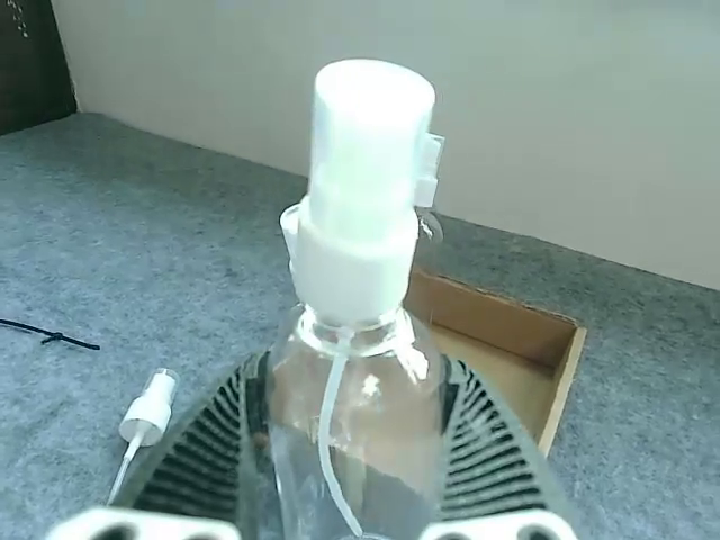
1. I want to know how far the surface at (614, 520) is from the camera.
About 10 in.
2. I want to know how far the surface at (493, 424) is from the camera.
About 4 in.
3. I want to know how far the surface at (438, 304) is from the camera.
About 14 in.
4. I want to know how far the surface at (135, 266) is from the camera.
About 16 in.
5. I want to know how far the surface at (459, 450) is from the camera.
About 4 in.
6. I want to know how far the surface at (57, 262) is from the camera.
About 16 in.
